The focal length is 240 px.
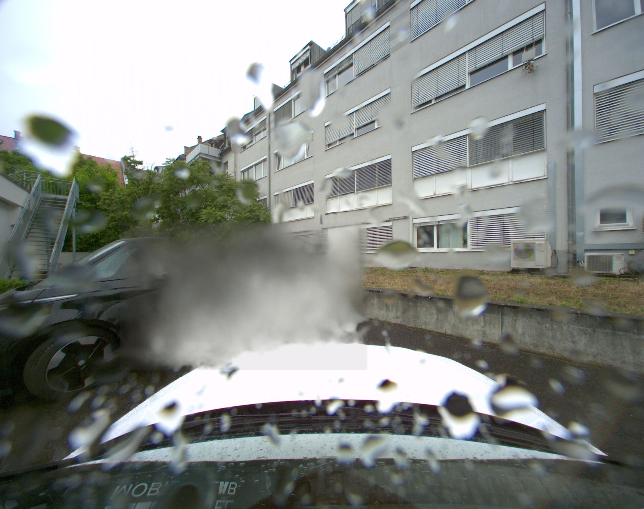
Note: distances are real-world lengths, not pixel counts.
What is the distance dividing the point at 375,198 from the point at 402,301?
7948 millimetres

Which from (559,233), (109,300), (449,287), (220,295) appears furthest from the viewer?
(559,233)

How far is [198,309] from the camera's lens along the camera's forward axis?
12.0 ft

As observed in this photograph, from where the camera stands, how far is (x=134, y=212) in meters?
13.5

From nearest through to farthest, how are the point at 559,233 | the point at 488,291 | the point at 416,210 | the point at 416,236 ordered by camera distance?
the point at 488,291 < the point at 559,233 < the point at 416,210 < the point at 416,236

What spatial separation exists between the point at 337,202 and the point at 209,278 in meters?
10.6

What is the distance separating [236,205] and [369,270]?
1042 centimetres

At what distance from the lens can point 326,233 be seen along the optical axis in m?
14.1

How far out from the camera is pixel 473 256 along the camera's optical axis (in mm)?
8832

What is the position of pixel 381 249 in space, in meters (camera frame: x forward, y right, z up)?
(11.65, 2.67, 0.19)

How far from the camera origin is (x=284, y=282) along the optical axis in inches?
189

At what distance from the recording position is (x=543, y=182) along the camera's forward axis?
7466 millimetres

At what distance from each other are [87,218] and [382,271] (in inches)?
723

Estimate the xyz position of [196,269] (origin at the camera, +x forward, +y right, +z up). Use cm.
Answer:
(385, -208, -26)

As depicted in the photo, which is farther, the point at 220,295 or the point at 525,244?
the point at 525,244

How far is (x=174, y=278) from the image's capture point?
3454mm

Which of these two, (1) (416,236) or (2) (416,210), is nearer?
(2) (416,210)

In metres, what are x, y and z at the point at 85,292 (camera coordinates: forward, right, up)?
(2.83, -2.83, -0.45)

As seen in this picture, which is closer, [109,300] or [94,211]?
[109,300]

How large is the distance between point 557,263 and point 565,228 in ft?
3.41

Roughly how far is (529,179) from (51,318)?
11.2 metres

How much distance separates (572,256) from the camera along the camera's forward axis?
6993mm

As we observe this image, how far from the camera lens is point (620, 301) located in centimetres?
354
